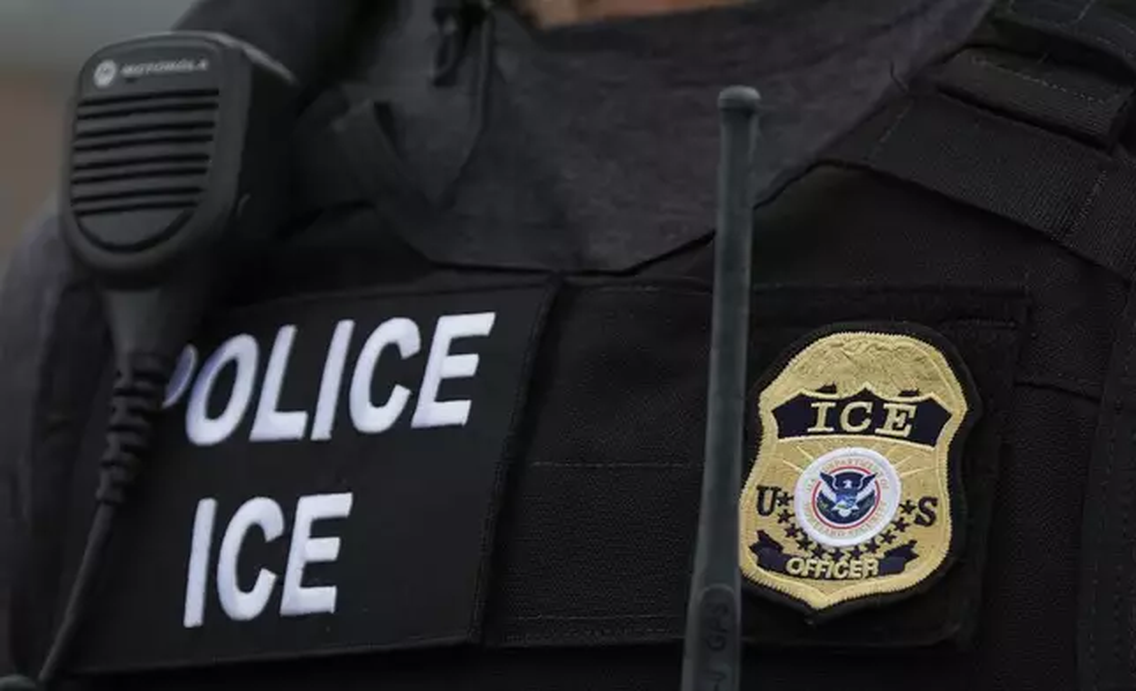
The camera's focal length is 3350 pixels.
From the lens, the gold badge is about 95.9 centimeters away.
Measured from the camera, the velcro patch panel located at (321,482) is 103.0 centimeters away.
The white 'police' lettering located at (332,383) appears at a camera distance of 104.5 centimeters.
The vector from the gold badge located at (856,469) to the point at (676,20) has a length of 18.3 centimeters.
